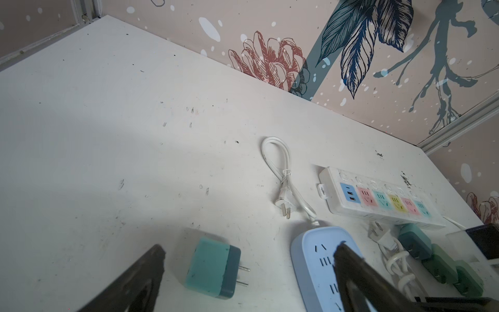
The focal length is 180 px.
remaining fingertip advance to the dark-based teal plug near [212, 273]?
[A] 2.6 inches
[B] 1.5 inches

B

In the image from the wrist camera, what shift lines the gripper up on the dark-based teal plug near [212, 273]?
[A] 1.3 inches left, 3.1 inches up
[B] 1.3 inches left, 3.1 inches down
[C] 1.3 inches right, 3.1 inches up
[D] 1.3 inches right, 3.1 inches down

B

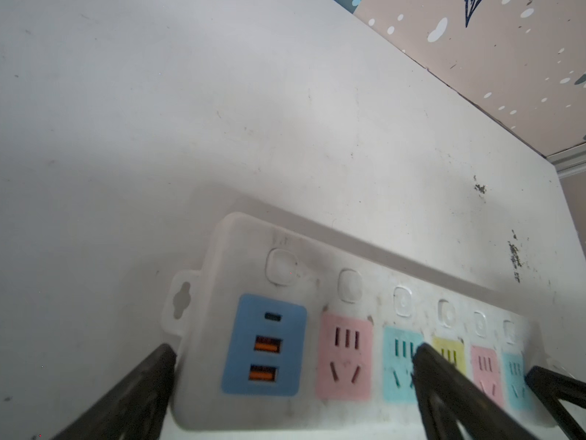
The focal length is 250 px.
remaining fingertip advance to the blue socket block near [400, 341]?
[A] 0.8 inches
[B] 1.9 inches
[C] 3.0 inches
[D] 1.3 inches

D

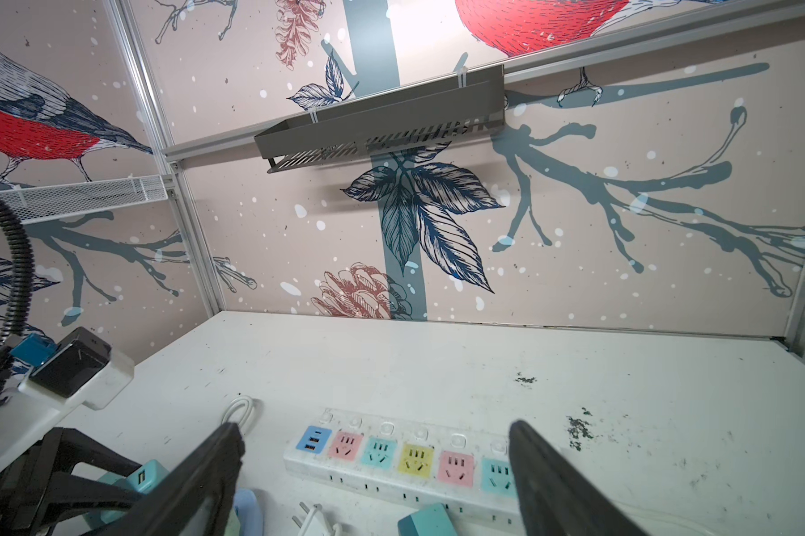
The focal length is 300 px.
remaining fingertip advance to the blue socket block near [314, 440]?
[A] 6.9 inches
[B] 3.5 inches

A

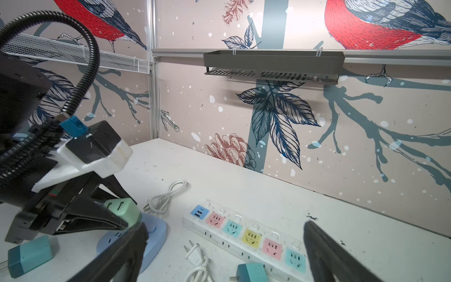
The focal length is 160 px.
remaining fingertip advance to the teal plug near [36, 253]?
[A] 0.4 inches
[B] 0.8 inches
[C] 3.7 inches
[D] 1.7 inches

C

